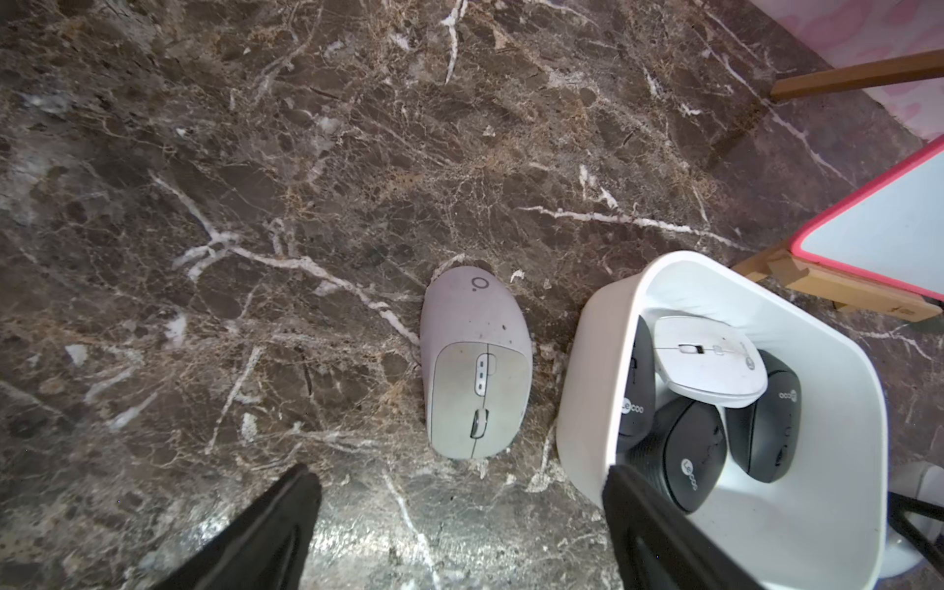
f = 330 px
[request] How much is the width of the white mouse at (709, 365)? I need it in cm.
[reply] 6.1 centimetres
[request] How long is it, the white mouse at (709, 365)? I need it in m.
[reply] 0.086 metres
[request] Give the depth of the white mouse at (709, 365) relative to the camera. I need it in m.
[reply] 0.234 metres
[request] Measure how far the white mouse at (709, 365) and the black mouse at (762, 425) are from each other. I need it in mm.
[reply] 77 millimetres
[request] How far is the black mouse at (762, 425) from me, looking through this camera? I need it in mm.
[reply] 255 millimetres
